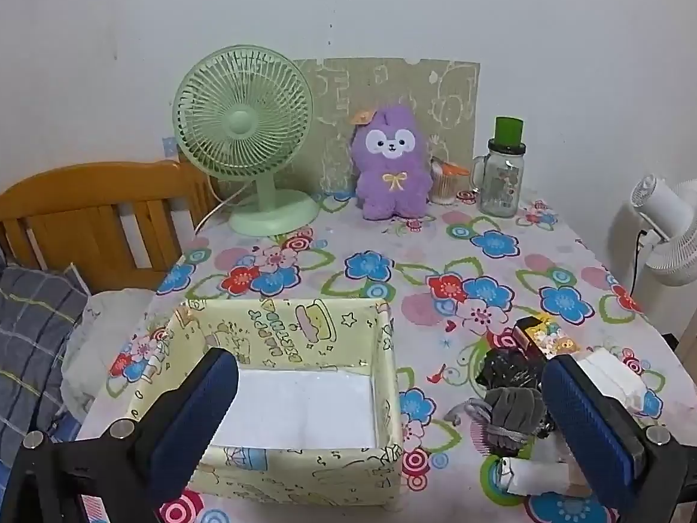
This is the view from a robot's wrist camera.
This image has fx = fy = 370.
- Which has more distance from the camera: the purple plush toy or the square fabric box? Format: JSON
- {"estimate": "purple plush toy"}
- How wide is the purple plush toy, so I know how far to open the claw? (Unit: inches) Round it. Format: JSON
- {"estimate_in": 5}
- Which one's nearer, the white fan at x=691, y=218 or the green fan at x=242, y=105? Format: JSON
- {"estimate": "green fan"}
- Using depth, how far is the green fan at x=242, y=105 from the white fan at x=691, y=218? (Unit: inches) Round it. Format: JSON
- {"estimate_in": 38}
